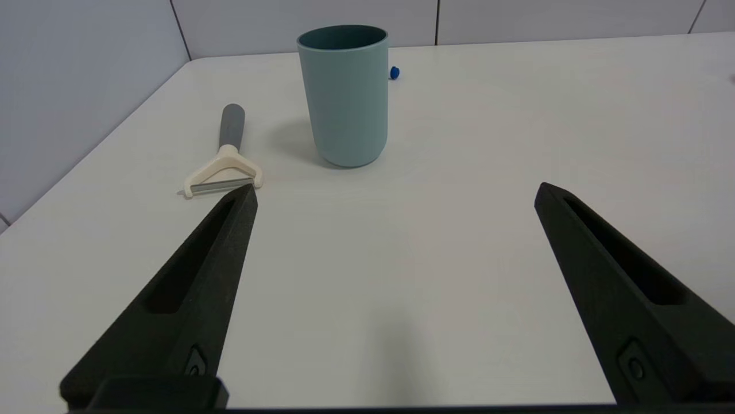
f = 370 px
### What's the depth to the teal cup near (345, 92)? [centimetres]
roughly 28.4 centimetres

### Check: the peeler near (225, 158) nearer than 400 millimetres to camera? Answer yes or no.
yes

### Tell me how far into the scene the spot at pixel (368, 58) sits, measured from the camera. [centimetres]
roughly 27.2 centimetres

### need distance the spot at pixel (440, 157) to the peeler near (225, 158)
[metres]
roughly 0.198 metres

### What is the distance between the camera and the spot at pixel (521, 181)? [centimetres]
roughly 31.0 centimetres

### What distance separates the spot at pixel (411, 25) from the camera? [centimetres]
roughly 57.9 centimetres

